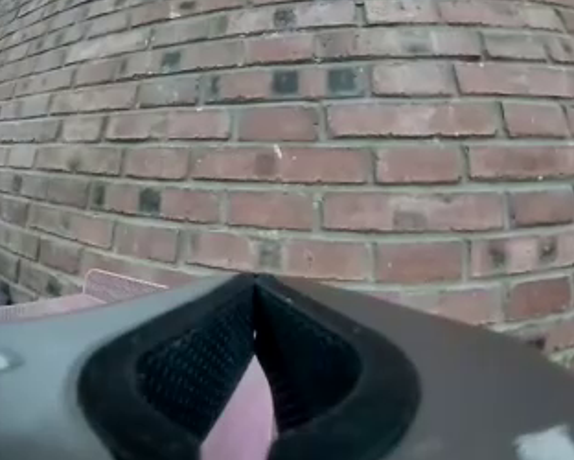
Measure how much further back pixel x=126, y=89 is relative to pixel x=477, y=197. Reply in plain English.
About 5.9 centimetres.
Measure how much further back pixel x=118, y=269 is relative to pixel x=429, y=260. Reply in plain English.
About 5.9 centimetres.
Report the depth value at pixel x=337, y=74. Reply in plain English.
33.8 centimetres, roughly.
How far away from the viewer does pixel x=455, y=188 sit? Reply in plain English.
It's roughly 32.9 centimetres from the lens.
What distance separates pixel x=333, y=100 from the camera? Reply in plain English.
I'd estimate 34.3 centimetres.
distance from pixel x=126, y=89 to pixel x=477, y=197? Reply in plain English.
Just about 56.0 centimetres.
